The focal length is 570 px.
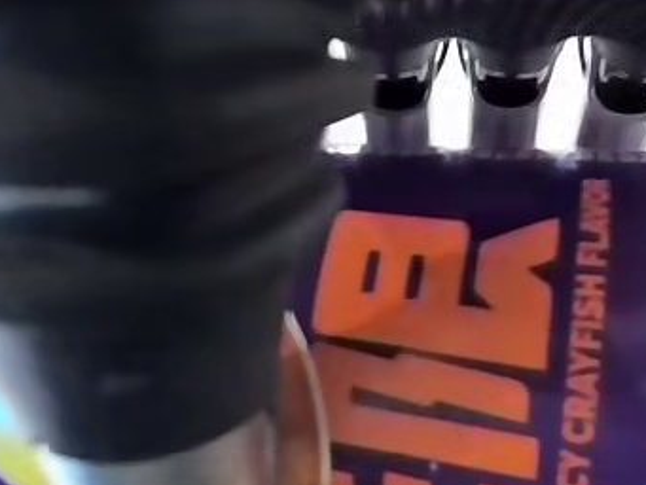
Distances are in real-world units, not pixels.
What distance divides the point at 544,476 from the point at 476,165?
0.155 feet

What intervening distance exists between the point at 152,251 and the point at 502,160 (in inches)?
2.26

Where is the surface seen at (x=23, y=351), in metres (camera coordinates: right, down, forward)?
(-0.027, 0.010, 0.056)

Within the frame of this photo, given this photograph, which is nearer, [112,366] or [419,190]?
[112,366]

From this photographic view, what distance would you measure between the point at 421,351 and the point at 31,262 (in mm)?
49

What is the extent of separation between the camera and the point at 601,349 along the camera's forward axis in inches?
2.90

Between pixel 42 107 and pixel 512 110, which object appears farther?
pixel 512 110

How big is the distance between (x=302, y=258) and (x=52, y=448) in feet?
0.129

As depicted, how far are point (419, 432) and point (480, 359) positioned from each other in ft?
0.045

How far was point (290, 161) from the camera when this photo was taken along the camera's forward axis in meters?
0.057

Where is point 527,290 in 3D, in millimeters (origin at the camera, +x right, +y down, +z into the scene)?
(29, 7, 78)

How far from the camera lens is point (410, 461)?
7.9 cm

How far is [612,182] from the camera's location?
8.0cm

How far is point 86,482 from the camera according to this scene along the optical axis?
64 mm

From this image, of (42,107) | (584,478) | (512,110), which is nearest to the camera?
(42,107)

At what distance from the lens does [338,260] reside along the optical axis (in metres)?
0.086

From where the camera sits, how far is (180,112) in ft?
0.160

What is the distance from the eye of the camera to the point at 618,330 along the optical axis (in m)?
0.074

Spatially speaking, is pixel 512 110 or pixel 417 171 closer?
pixel 417 171

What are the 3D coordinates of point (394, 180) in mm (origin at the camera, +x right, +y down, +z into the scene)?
(11, -9, 90)

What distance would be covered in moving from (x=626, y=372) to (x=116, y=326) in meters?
0.063

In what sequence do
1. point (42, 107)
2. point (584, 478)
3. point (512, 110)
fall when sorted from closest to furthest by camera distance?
point (42, 107)
point (584, 478)
point (512, 110)

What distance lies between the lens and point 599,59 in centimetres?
10.4
